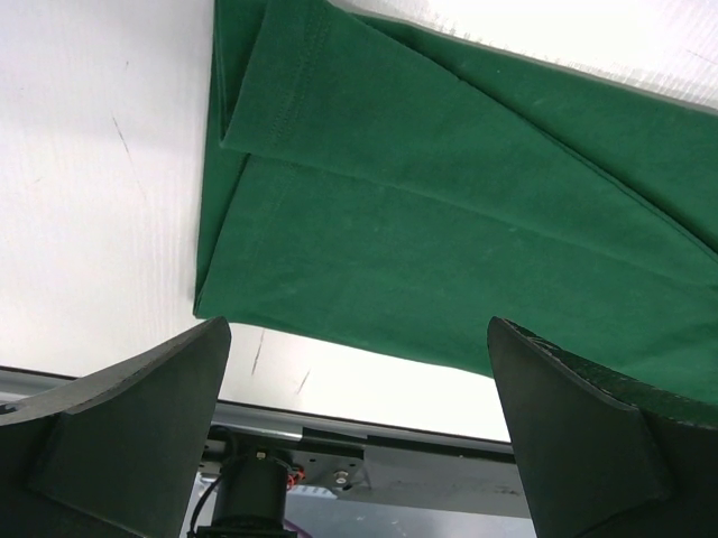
does pixel (623, 113) exceed 80 millimetres in distance from the camera
Answer: yes
Report the point-to-point distance between pixel (343, 25) and pixel (689, 242). Give it in mm. Just the number.
Answer: 228
what is distance of pixel (395, 447) to the camera
Give it in mm. Just the number.
Answer: 419
What's the distance from my viewpoint to pixel (343, 25) in mm? Just the number.
Answer: 174
dist pixel (339, 155) to pixel (395, 447) in mm? Just the number.
Answer: 307
pixel (689, 242) vs pixel (339, 155), which is further away
Answer: pixel (689, 242)
